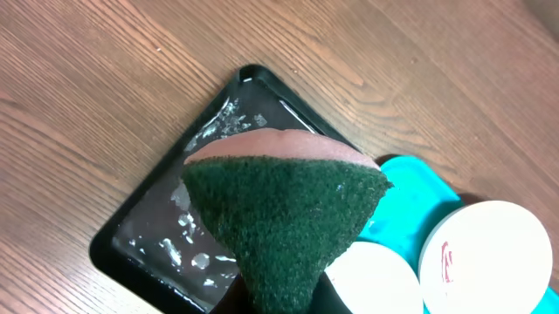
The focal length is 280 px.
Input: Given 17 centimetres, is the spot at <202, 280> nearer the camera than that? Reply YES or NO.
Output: NO.
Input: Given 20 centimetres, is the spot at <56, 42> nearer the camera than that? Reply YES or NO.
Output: NO.
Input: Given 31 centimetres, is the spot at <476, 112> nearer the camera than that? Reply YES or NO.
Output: NO.
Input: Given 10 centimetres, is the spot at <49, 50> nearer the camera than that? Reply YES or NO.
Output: NO.
